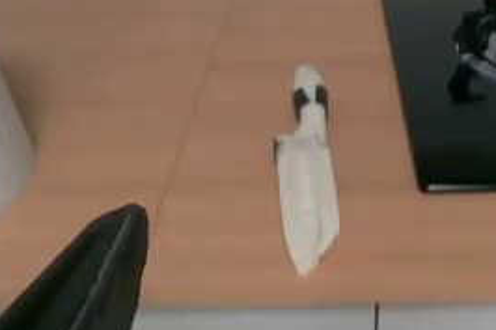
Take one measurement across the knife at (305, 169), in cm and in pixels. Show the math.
Real size ≈ 4.2 cm
Opposite edges: (278, 172), (332, 167)
Size in pixels = √((332 - 278)² + (172 - 167)²) = 54 px
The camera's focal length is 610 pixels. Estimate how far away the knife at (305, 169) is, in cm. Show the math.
Depth = focal length × real size / size in pixels = 610 × 4.2 / 54 = 47.4 cm
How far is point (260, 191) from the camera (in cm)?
47.0
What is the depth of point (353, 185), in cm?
47.8
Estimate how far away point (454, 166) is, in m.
0.49
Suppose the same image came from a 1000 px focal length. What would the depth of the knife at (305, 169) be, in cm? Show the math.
Depth = focal length × real size / size in pixels = 1000 × 4.2 / 54 = 77.8 cm
